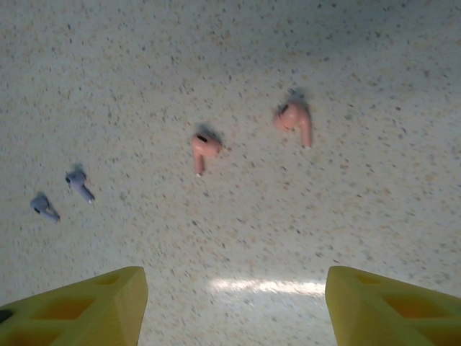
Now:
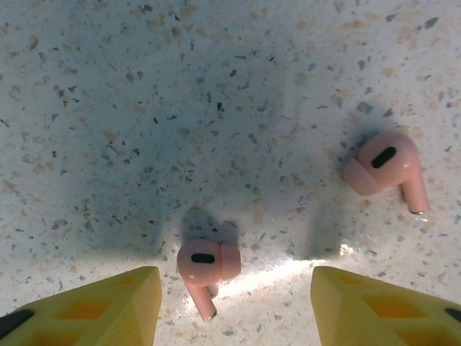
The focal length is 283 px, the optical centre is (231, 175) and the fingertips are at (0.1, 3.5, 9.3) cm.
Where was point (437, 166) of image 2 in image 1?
[322, 129]
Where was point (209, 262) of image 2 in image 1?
[204, 141]
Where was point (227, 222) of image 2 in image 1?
[220, 132]
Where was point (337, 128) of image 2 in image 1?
[277, 98]
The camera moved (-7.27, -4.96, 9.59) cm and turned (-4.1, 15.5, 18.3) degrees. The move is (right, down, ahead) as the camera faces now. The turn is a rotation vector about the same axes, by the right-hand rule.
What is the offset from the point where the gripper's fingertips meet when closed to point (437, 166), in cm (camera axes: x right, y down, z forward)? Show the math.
Same point in image 1: (322, 129)
Lens distortion: small
With the camera's turn undone = (322, 129) rotated by (4.1, -15.5, -18.3) degrees = (223, 97)
Disparity in x = 223 - 437 = -214 px
Pixels from centre = 223 - 231 = -8 px
Depth = (focal length * move right - pixels from centre * move ahead) / disparity = (283 * (-7.27) - (-8) * 9.59) / (-214) = (-2057.41 - (-76.72)) / (-214) = -1980.69 / (-214) = 9.3 cm
Right of the camera = (x - centre x) * depth / focal length = (437 - 231) * 9.3 / 283 = 6.8 cm
Down from the camera = (y - centre y) * depth / focal length = (166 - 175) * 9.3 / 283 = -0.3 cm
From the fingertips = (right, down, depth) - fingertips = (6.8, -0.3, 9.3) - (0.1, 3.5, 9.3) = (6.7, -3.8, 0.0) cm
Between the fingers? no
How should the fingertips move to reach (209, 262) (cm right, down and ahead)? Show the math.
Same point in image 1: (204, 141)
Lens distortion: small
With the camera's turn undone = (204, 141) rotated by (4.1, -15.5, -18.3) degrees = (109, 141)
Disparity in y = 141 - 262 = -121 px
Pixels from centre = 141 - 175 = -34 px
Depth = (focal length * move down - pixels from centre * move ahead) / disparity = (283 * (-4.96) - (-34) * 9.59) / (-121) = (-1403.68 - (-326.06)) / (-121) = -1077.62 / (-121) = 8.9 cm
Right of the camera = (x - centre x) * depth / focal length = (209 - 231) * 8.9 / 283 = -0.7 cm
Down from the camera = (y - centre y) * depth / focal length = (262 - 175) * 8.9 / 283 = 2.7 cm
From the fingertips = (right, down, depth) - fingertips = (-0.7, 2.7, 8.9) - (0.1, 3.5, 9.3) = (-0.8, -0.8, -0.4) cm
Between the fingers? yes
